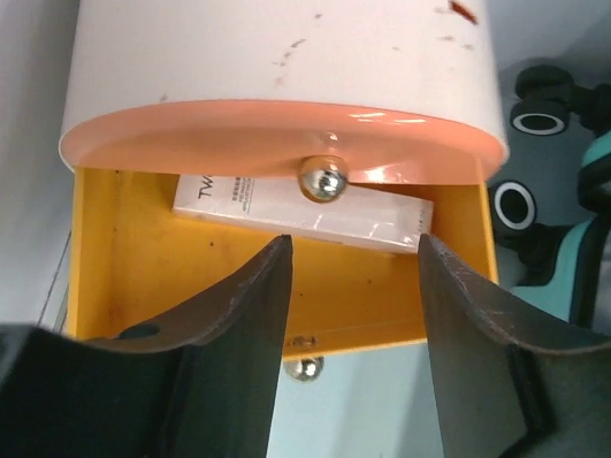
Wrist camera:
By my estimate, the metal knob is 190 millimeters from the camera.
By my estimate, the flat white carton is 272 millimeters from the camera.
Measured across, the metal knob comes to 22 millimeters.
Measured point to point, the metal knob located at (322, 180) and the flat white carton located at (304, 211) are 86 millimeters apart.
